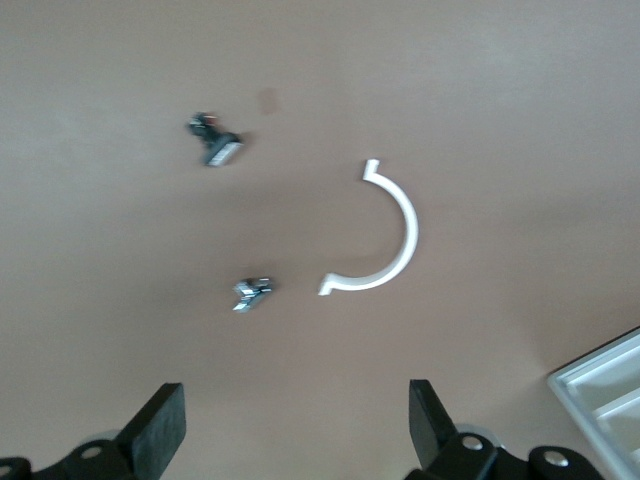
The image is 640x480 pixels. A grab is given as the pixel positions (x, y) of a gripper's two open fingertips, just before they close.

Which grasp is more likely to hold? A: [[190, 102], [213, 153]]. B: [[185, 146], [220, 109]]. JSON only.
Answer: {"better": "B", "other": "finger_hits_object"}

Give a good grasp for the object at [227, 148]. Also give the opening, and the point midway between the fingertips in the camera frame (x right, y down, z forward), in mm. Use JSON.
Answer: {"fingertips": [[185, 121], [243, 152]], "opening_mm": 82, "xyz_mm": [-139, -137, 494]}

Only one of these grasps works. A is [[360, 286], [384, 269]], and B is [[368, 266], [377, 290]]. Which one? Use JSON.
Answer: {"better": "B", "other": "too_narrow"}

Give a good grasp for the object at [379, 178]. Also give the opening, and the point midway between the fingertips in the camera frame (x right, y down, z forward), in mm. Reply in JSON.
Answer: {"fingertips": [[393, 241], [423, 253]], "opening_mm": 44, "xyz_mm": [115, 4, 523]}

